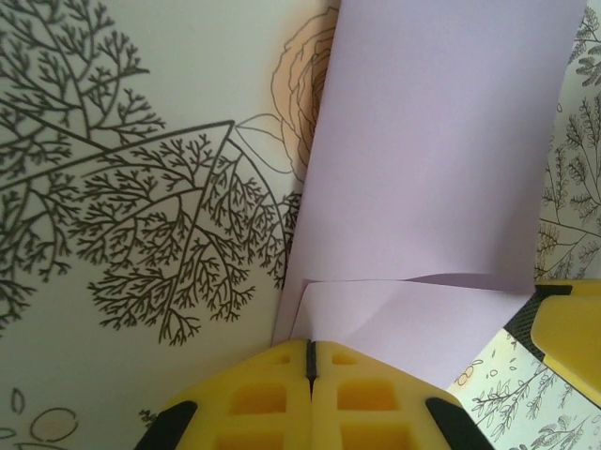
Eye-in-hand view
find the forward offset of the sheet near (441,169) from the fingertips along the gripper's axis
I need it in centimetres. 3.2 cm.
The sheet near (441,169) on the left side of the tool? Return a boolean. False
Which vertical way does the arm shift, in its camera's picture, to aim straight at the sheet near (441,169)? Needs to go up.
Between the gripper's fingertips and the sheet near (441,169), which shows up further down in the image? In the image, the gripper's fingertips appear further down.
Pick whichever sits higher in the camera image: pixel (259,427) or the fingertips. In the camera image, the fingertips appear higher than pixel (259,427).
